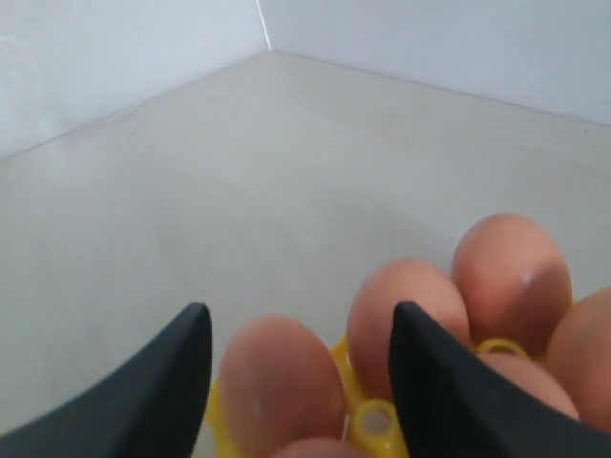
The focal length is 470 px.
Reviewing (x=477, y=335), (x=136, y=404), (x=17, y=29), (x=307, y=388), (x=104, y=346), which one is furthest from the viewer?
(x=17, y=29)

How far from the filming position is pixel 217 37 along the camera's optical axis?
683 millimetres

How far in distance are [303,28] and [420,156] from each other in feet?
1.088

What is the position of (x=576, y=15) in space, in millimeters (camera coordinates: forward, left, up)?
(321, -184, 131)

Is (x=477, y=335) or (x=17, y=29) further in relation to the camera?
(x=17, y=29)

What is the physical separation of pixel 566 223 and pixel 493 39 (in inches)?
7.36

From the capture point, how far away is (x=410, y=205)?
31.8 cm

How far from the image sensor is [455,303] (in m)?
0.158

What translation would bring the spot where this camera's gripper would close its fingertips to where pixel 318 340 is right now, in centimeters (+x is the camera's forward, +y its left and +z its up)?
(3.9, -0.5, -1.3)

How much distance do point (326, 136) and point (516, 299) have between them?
0.965 feet

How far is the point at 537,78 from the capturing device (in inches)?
14.50

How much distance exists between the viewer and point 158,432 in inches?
3.18

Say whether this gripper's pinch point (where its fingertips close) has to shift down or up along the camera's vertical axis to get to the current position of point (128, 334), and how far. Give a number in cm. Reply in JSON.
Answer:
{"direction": "down", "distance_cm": 4.2}

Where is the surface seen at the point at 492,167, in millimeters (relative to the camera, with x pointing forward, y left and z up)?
(332, -132, 29)

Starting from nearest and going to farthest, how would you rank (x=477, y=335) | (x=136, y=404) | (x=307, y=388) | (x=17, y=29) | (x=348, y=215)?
(x=136, y=404) < (x=307, y=388) < (x=477, y=335) < (x=348, y=215) < (x=17, y=29)

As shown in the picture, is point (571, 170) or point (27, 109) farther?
point (27, 109)

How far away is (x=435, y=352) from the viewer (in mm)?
90

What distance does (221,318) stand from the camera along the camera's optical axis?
271 mm

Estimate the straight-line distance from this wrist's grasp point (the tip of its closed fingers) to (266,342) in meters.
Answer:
0.035

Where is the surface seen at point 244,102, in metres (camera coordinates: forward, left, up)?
(0.573, 0.072, 0.130)

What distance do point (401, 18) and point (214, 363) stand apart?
14.55 inches

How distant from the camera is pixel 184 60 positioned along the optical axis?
0.672 meters

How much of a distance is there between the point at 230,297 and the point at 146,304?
0.186 feet

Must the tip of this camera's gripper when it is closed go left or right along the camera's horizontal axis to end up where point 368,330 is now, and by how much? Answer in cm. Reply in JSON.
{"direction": "right", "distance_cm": 2.2}

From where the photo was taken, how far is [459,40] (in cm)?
41.4

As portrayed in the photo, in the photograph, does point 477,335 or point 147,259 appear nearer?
point 477,335

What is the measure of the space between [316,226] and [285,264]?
4.0cm
